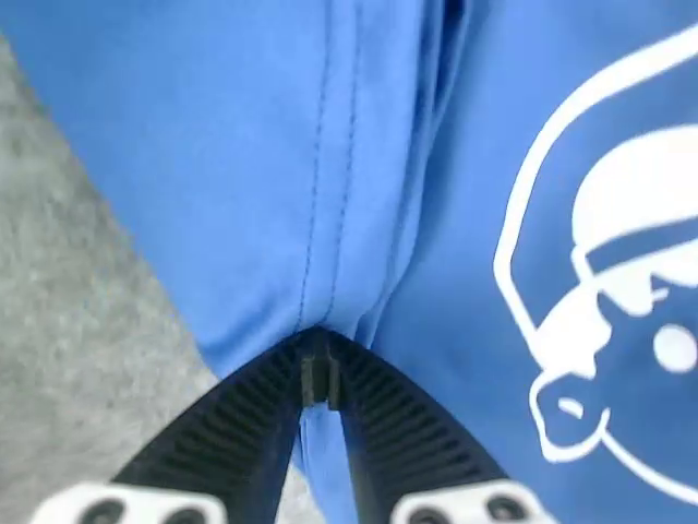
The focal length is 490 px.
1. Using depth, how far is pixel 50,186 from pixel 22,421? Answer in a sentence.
Measured point to point, pixel 50,186 and pixel 22,421 are 85 millimetres apart.
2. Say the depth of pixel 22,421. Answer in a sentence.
In this image, the depth of pixel 22,421 is roughly 160 millimetres.
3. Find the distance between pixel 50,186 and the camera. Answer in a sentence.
The picture puts pixel 50,186 at a depth of 126 millimetres.
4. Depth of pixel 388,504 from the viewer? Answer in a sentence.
The depth of pixel 388,504 is 77 millimetres.
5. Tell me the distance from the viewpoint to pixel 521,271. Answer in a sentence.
Pixel 521,271 has a depth from the camera of 128 millimetres.
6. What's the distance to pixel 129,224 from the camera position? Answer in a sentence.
The camera is separated from pixel 129,224 by 128 millimetres.
